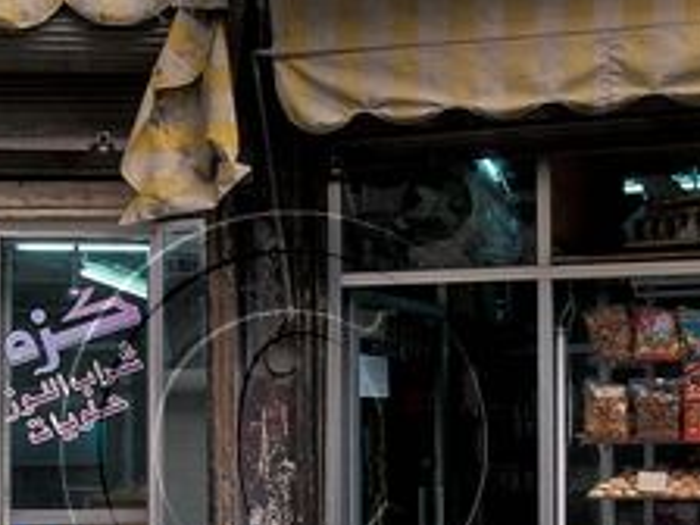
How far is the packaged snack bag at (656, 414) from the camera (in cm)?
653.1
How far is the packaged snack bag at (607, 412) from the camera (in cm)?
657.4
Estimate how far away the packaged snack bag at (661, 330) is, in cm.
652.7
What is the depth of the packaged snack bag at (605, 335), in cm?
656.2
